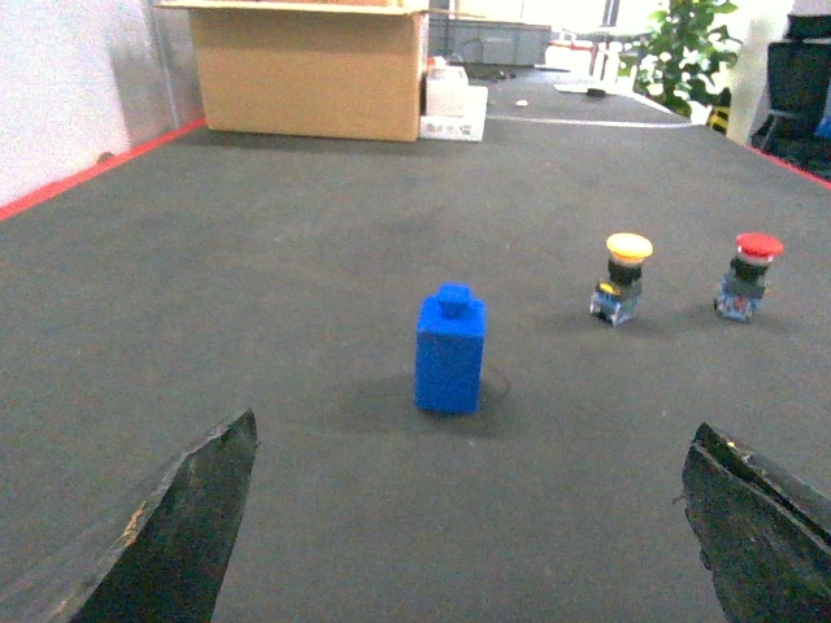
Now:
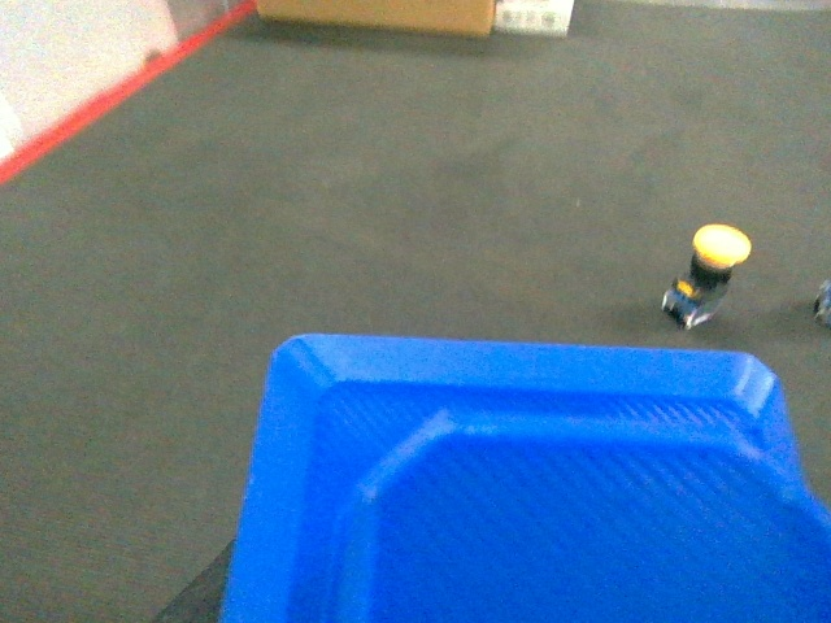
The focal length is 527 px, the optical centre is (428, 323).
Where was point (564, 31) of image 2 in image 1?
[479, 137]
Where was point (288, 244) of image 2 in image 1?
[245, 283]
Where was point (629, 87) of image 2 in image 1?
[538, 173]
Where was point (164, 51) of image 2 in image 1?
[116, 152]
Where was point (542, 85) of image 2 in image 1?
[465, 172]
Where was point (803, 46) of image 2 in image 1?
[669, 149]
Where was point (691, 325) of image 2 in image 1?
[617, 322]
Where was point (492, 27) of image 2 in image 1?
[418, 135]
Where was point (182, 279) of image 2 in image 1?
[140, 311]
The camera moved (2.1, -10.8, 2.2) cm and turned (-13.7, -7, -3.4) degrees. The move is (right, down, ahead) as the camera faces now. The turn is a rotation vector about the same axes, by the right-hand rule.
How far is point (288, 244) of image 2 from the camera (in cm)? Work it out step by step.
Match in image 1: (245, 283)
Lens distortion: small
Corrected for the turn = (245, 283) rotated by (13.7, 7, 3.4) degrees = (314, 146)
Disparity in y = 146 - 244 = -98 px
Pixels from centre = 146 - 323 = -177 px
Depth = (focal length * move down - pixels from centre * move ahead) / disparity = (527 * (-10.8) - (-177) * 2.2) / (-98) = (-5691.6 - (-389.4)) / (-98) = -5302.2 / (-98) = 54.1 cm
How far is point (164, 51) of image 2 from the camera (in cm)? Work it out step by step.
Match in image 1: (116, 152)
Lens distortion: small
Corrected for the turn = (116, 152) rotated by (13.7, 7, 3.4) degrees = (182, -3)
Disparity in y = -3 - 51 = -54 px
Pixels from centre = -3 - 323 = -326 px
Depth = (focal length * move down - pixels from centre * move ahead) / disparity = (527 * (-10.8) - (-326) * 2.2) / (-54) = (-5691.6 - (-717.2)) / (-54) = -4974.4 / (-54) = 92.1 cm
